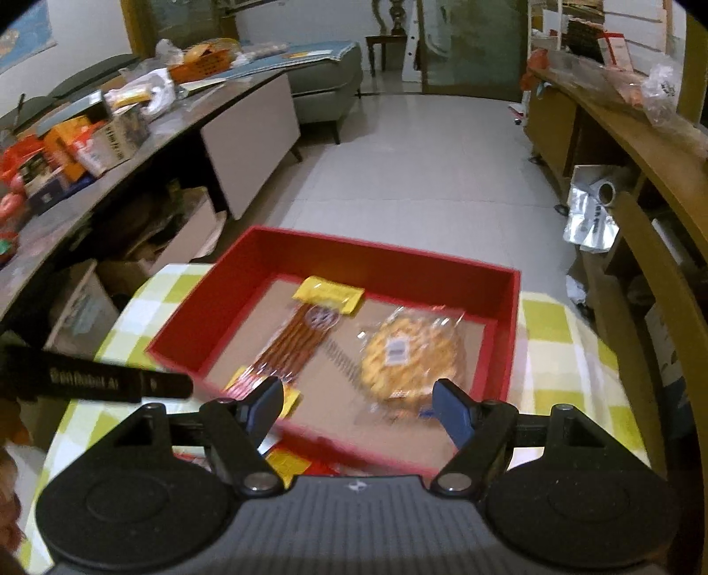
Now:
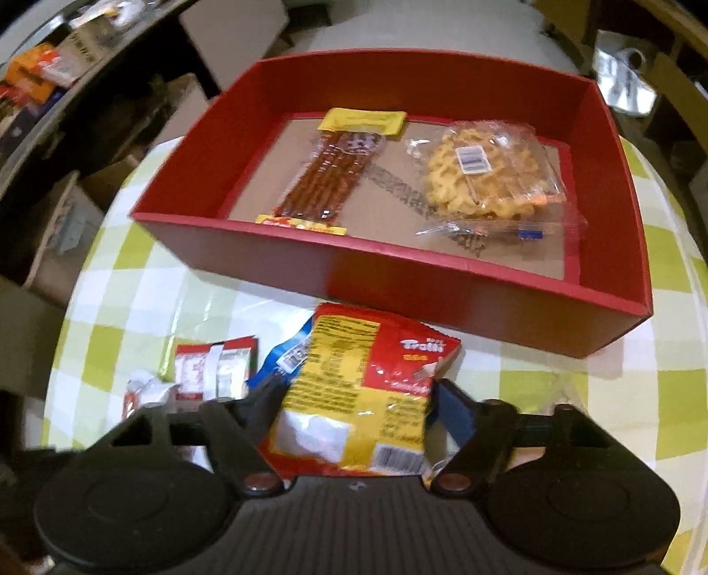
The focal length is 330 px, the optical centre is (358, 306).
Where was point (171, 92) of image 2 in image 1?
[185, 202]
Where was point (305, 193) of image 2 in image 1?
[275, 356]
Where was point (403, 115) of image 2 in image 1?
[361, 293]
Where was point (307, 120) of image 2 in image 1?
[288, 283]
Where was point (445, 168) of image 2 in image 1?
[376, 356]
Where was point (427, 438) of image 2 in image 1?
hidden
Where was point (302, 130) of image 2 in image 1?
[282, 292]
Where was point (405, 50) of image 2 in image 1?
[364, 243]
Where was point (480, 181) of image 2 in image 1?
[397, 371]
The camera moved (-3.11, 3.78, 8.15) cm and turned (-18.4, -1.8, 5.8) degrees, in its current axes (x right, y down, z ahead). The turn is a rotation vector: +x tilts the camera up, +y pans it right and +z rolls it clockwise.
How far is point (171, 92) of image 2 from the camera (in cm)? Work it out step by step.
Match in image 1: (185, 202)
Lens distortion: too large to triangulate
Depth ≈ 47.1 cm
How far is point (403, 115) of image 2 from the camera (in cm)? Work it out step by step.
Match in image 1: (361, 293)
Lens distortion: too large to triangulate
Depth ≈ 23.7 cm
